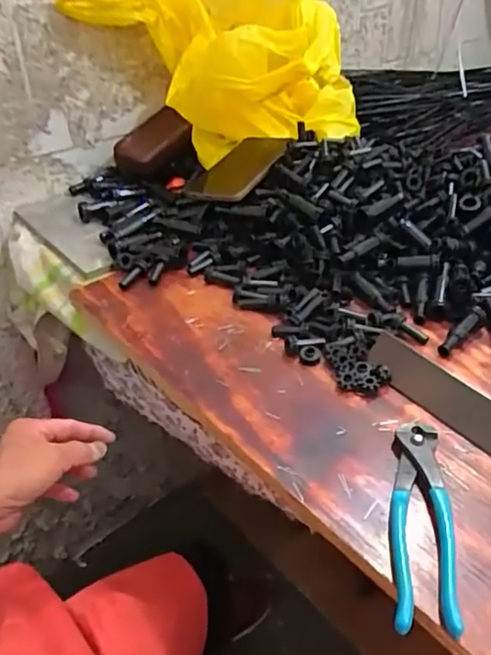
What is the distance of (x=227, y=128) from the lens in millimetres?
857

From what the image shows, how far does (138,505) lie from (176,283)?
2.691ft

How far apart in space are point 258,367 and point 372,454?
142 millimetres

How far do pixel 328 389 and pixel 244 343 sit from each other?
10.3 centimetres

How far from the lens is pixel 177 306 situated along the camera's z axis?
63.5cm

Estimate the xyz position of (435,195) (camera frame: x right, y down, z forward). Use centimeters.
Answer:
(22.6, -15.6, 68.6)

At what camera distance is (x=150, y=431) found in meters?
1.253

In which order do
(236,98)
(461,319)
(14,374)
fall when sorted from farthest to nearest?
(14,374), (236,98), (461,319)

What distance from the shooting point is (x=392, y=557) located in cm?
38.6

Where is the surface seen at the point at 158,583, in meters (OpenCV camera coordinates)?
(-0.091, 0.272, 0.636)

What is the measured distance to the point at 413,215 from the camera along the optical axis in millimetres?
689

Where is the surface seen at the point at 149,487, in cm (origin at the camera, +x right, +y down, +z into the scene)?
(-21.0, 35.7, 133.9)

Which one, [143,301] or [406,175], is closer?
[143,301]

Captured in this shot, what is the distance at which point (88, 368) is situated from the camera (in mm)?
994

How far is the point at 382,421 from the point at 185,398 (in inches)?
6.76

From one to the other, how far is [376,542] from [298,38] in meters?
0.532

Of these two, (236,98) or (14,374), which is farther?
(14,374)

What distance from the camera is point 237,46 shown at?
2.191 ft

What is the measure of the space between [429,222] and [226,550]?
85.9 centimetres

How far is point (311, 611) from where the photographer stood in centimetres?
116.4

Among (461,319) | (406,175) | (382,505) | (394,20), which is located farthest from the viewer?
(394,20)

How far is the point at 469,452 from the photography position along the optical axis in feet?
1.509

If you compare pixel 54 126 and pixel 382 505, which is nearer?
pixel 382 505
